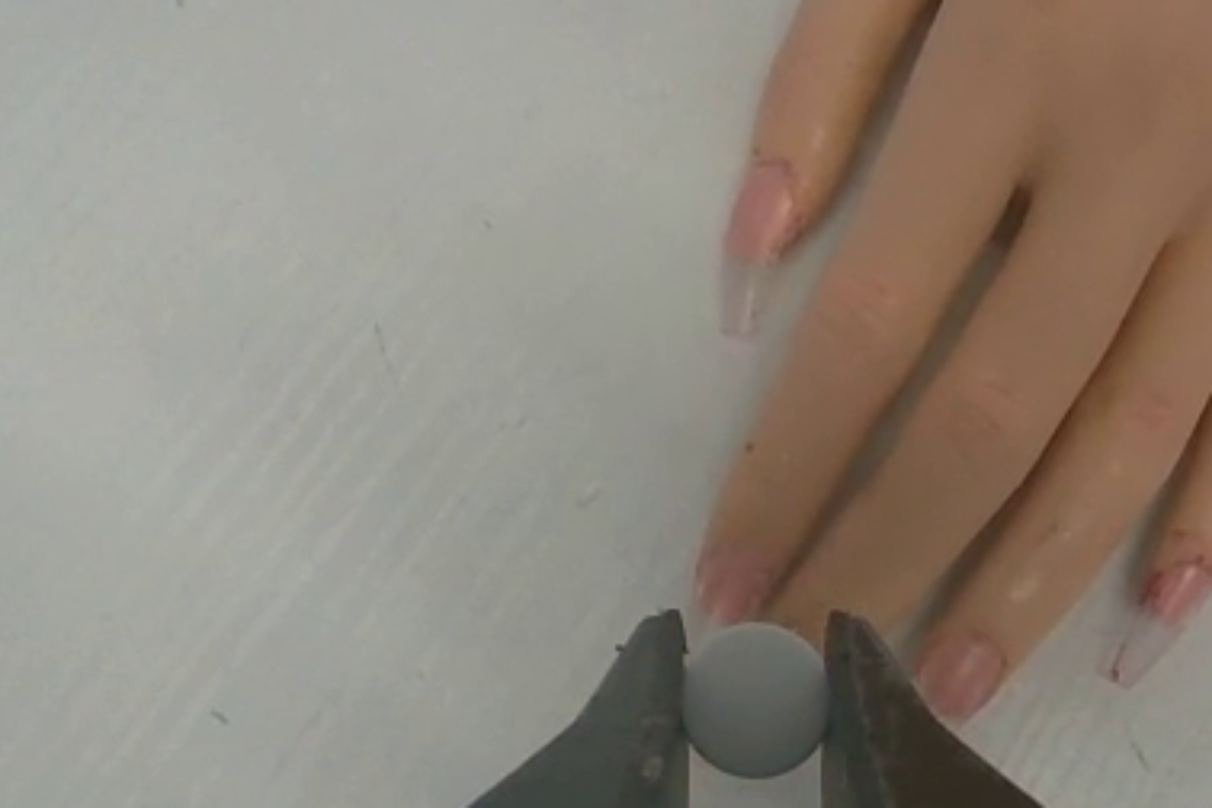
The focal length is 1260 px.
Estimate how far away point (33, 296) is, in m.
0.187
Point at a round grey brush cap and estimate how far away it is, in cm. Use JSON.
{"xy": [758, 678], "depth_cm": 12.5}
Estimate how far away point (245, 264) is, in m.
0.187
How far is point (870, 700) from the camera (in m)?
0.114
